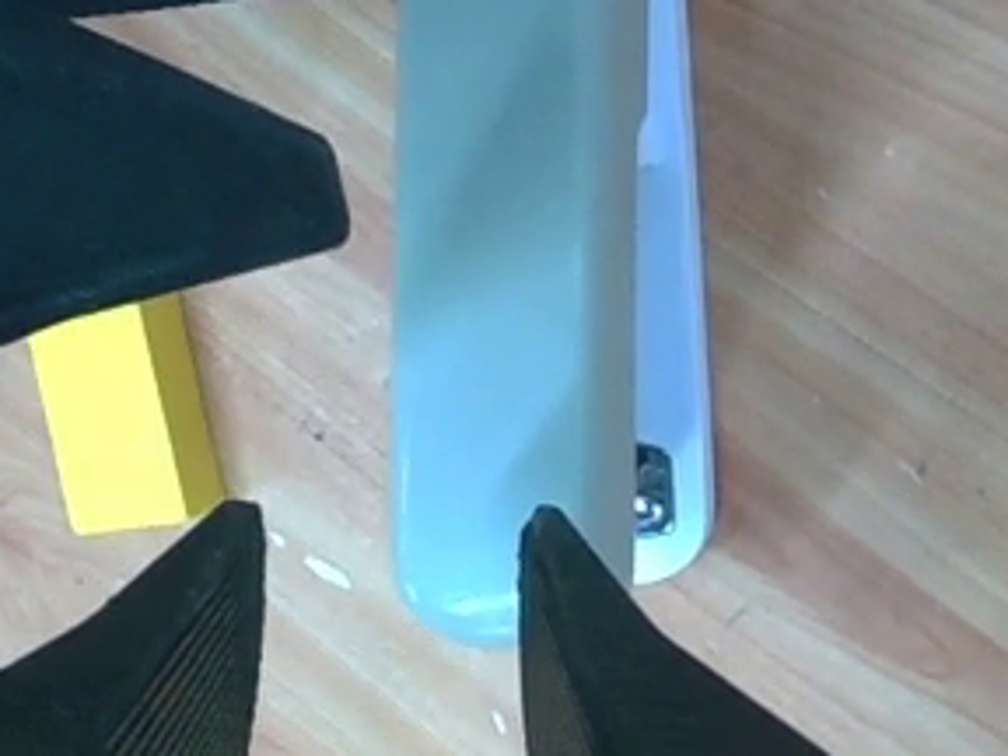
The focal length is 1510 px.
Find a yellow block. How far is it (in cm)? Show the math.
Pixel: (117, 355)
Opposite edges: (53, 437), (200, 404)
Size in pixels = sqrt((200 - 53)^2 + (437 - 404)^2) = 151 px
True size ≈ 2.7 cm
Depth = focal length * true size / size in pixels = 1510 * 2.7 / 151 = 27.0 cm
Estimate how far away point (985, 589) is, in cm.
21.4
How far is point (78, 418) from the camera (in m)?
0.261
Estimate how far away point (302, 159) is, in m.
0.130
